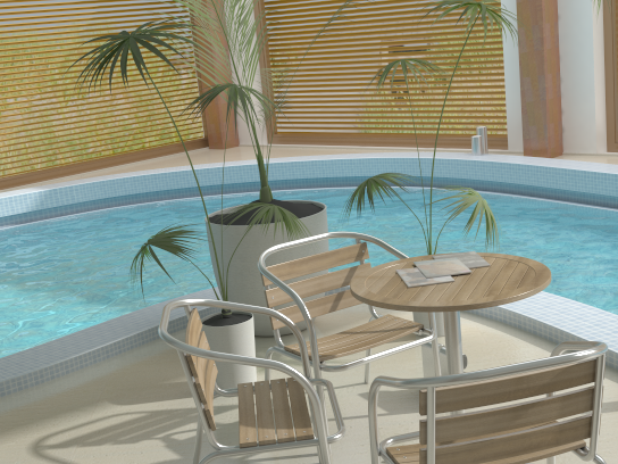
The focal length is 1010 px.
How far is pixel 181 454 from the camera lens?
403 centimetres

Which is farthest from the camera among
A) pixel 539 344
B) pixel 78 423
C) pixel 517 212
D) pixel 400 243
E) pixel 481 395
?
pixel 517 212

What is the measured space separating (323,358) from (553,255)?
4.07m

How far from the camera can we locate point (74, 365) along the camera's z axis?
16.9 ft

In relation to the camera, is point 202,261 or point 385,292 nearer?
point 385,292

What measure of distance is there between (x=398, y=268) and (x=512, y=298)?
593 mm

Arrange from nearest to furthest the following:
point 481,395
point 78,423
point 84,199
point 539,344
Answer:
point 481,395 → point 78,423 → point 539,344 → point 84,199

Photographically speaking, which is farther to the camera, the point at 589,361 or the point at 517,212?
the point at 517,212

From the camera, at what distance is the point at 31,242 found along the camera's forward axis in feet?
32.6

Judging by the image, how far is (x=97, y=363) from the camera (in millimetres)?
5260

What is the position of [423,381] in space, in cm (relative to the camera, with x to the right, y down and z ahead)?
(30, 39, 260)

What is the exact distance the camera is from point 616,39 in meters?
10.1

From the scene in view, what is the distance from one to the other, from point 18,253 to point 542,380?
760 centimetres

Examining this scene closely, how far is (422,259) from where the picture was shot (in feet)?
12.5

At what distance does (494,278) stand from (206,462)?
1.16m

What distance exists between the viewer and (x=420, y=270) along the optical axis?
362cm

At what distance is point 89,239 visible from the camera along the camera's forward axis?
983 centimetres

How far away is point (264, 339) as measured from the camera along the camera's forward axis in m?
5.38

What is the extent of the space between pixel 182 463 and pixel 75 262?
523 cm

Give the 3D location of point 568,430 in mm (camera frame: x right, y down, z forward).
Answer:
(725, 554, 2789)

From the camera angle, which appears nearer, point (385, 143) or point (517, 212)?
point (517, 212)

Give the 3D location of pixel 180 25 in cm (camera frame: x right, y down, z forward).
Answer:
(-53, -84, 416)

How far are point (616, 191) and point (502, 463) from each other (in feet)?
20.8
